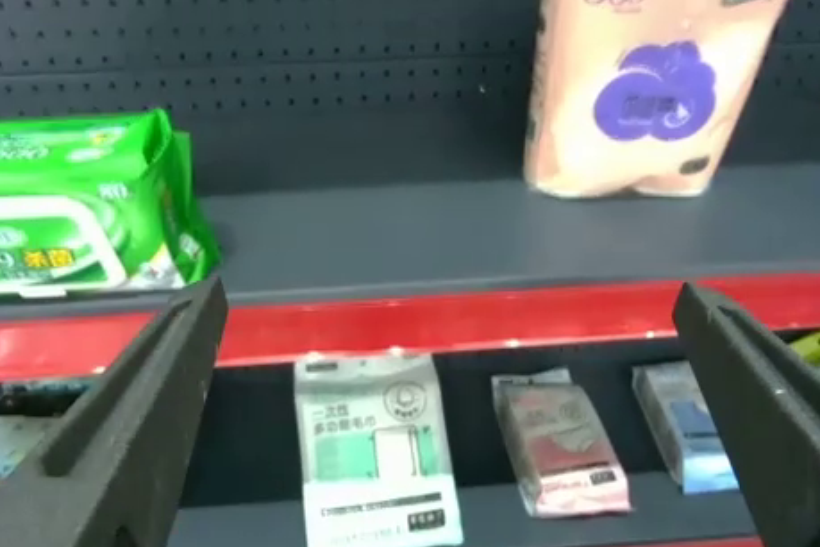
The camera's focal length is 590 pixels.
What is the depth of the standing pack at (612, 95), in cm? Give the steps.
True span ~ 15.0 cm
Edge pixels: (531, 95), (747, 95)
Span in the image = 747 - 531 = 216 px
Depth = focal length * true span / span in the image = 590 * 15.0 / 216 = 41.0 cm
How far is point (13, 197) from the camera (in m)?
0.34
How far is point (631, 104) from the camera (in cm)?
41.4
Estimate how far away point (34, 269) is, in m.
0.38
